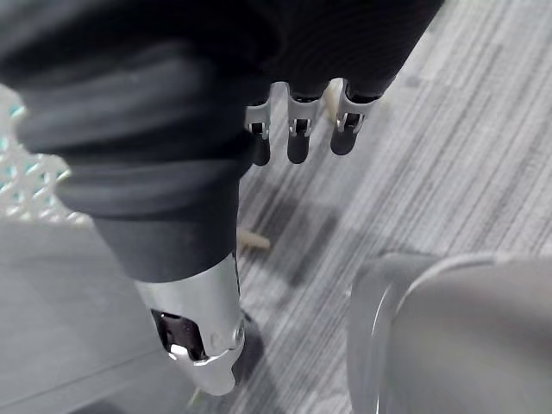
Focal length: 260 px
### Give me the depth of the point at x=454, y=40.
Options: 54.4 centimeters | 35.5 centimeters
54.4 centimeters

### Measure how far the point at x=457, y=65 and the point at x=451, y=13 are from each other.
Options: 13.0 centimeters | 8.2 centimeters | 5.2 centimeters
13.0 centimeters

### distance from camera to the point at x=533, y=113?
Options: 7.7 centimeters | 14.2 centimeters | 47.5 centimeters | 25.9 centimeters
47.5 centimeters

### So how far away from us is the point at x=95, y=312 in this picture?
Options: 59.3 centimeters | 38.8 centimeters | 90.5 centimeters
38.8 centimeters

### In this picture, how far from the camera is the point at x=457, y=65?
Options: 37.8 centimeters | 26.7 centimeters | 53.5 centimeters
53.5 centimeters

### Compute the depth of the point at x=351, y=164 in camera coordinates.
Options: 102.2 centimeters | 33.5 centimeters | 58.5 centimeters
58.5 centimeters

